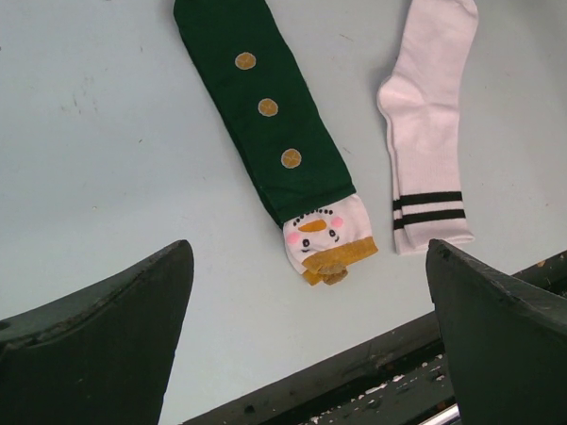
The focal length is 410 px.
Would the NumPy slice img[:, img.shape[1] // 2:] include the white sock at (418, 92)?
Yes
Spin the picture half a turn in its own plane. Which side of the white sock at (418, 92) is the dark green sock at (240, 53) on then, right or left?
Right
